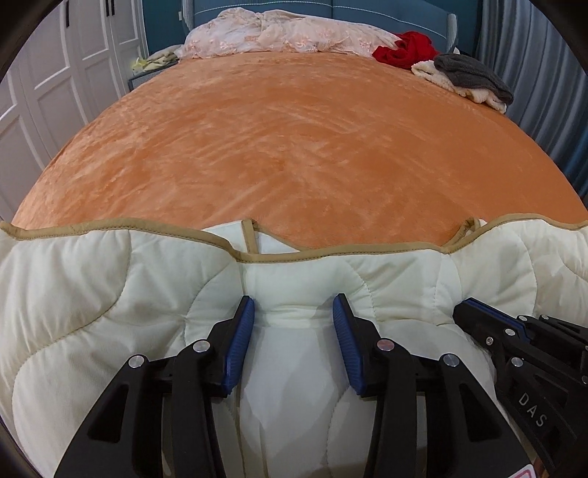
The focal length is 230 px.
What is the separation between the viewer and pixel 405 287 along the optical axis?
118 mm

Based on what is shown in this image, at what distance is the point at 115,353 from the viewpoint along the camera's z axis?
0.273 feet

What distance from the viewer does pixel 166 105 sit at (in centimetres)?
32.2

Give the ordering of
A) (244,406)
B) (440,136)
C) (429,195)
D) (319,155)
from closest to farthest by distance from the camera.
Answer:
(244,406)
(429,195)
(319,155)
(440,136)

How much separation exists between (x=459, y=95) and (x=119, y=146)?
111.9 centimetres

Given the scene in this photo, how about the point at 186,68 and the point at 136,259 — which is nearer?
the point at 136,259

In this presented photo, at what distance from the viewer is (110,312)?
9.2cm

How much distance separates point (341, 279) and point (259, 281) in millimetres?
45

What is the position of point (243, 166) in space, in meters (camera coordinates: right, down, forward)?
(-0.047, -0.073, 0.194)

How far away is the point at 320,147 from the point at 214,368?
0.214 m

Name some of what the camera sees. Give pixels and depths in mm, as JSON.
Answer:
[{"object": "cream quilt", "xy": [110, 294], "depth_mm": 91}, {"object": "bed", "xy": [294, 146], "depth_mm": 216}]

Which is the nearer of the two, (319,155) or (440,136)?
(319,155)

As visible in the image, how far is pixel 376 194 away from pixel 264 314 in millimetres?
131

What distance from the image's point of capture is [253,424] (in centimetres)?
7.9

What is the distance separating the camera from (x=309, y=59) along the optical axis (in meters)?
0.594

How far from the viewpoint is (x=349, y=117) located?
0.877ft

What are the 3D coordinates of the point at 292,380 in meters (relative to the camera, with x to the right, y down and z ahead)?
(-0.001, 0.062, 0.094)

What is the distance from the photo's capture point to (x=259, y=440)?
0.073 metres
